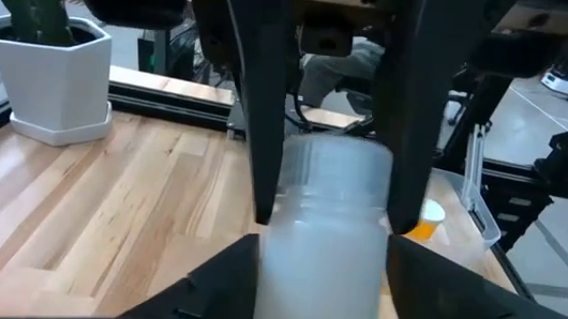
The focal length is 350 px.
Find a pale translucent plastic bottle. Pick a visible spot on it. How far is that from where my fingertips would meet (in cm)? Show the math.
Where the fingertips would meet: pixel (329, 251), depth ≈ 11.0 cm
Pale translucent plastic bottle: pixel (324, 237), depth ≈ 9.4 cm
Forward = object depth - fingertip depth = 9.4 - 11.0 = -1.6 cm
Right of the fingertips ≈ -0.3 cm
Down from the fingertips ≈ -0.7 cm
Distance = sqrt(forward^2 + right^2 + down^2) = sqrt((-1.6)^2 + (-0.3)^2 + (-0.7)^2) = 1.8 cm
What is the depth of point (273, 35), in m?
0.093
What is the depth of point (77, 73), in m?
0.445
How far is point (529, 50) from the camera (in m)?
0.122
